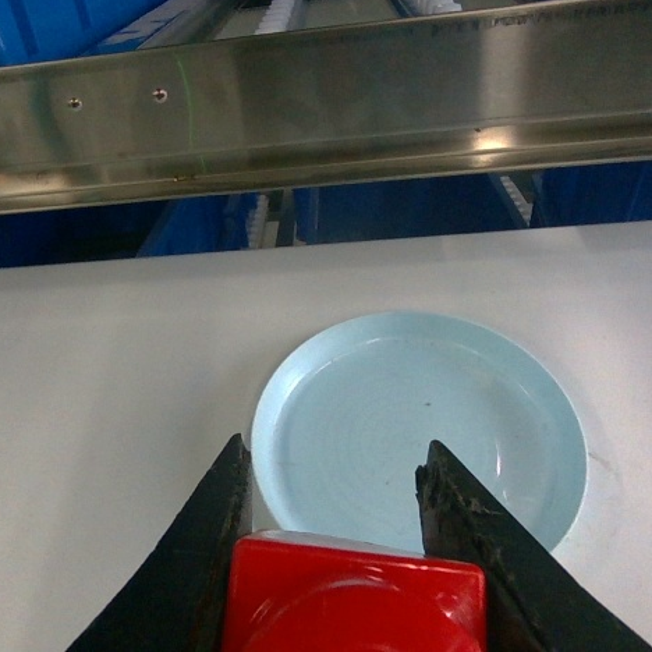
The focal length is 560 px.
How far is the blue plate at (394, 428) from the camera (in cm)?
31.2
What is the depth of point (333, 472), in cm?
32.2
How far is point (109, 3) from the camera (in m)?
0.461
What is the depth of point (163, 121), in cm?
36.3
